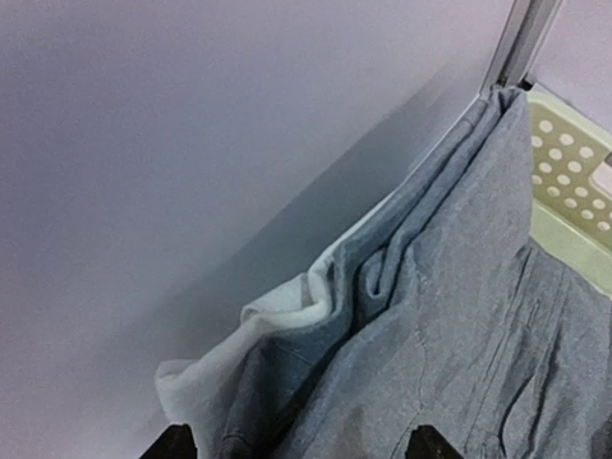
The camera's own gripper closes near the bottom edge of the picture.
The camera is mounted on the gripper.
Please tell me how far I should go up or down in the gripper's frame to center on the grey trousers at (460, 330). 0.034m down
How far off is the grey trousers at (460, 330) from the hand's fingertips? 0.117m
